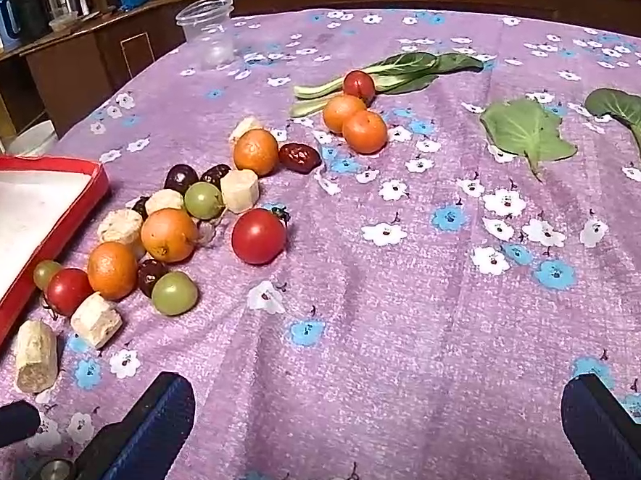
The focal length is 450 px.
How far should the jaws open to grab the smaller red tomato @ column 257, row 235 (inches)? 1.3 in or so.
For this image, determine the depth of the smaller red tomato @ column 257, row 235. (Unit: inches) It's 9.9 in away.
